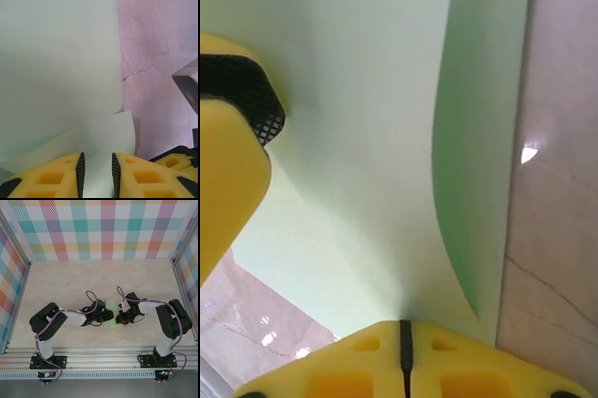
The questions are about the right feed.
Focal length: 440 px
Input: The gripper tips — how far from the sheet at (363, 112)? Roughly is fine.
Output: approximately 0.05m
